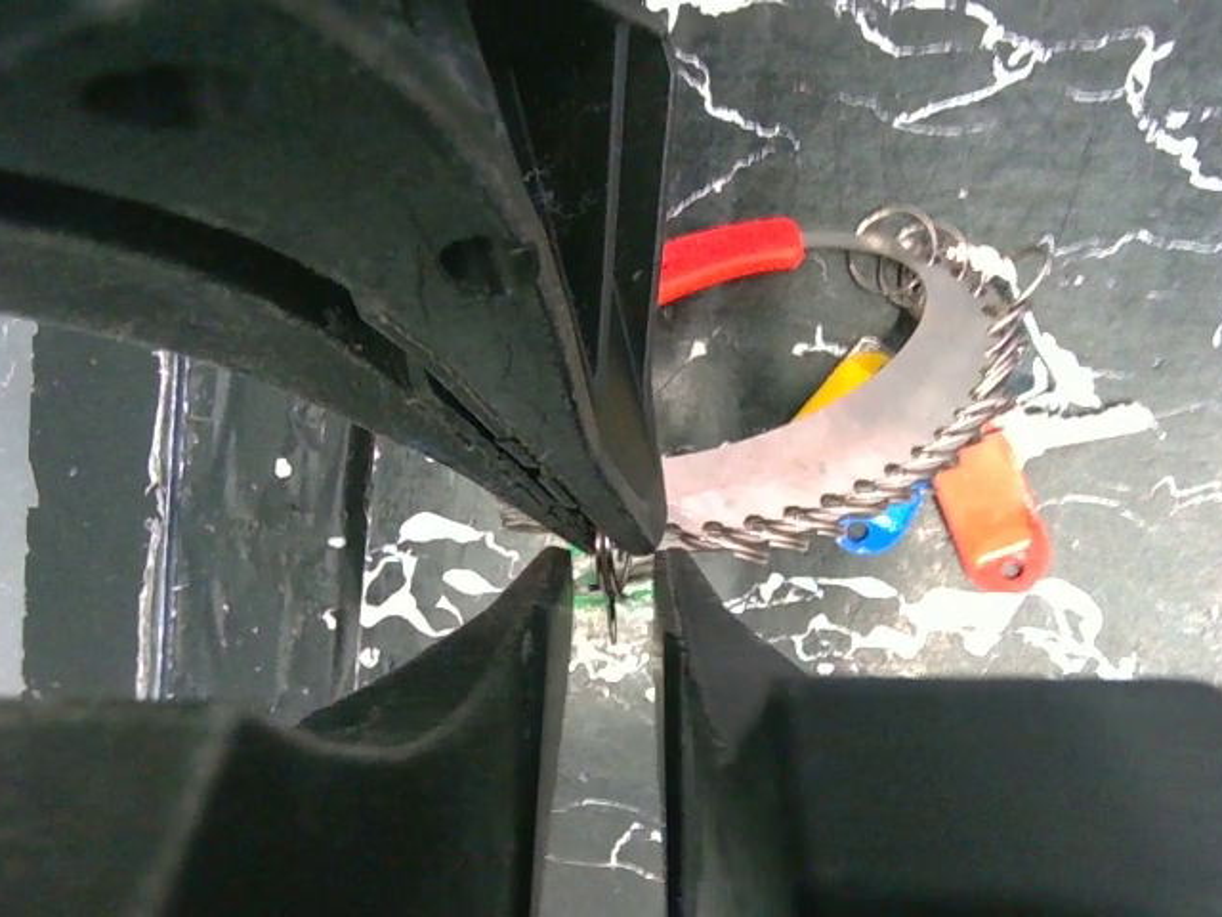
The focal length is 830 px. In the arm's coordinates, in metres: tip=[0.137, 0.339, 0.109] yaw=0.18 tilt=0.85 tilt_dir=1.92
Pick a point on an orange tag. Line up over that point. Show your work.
Orange tag: at (997, 522)
Spot straight below the gripper: (683, 516)
Offset right in the picture ~ 0.085 m
Offset up in the picture ~ -0.001 m
Picture right, in the arm's axes = (cos(yaw), sin(yaw)) = (cos(0.18), sin(0.18)) = (0.984, 0.179)
Picture up, in the arm's axes = (-sin(yaw), cos(yaw)) = (-0.179, 0.984)
Move = offset right * picture right + offset up * picture up = 0.085 * (0.984, 0.179) + (-0.001) * (-0.179, 0.984) = (0.084, 0.014) m
New position = tip + move = (0.137, 0.339) + (0.084, 0.014) = (0.221, 0.353) m
Length of the move = sqrt(0.084**2 + 0.014**2) = 0.085 m
Lined up before moving (within 0.02 m)? 0.085 >= 0.02, so no
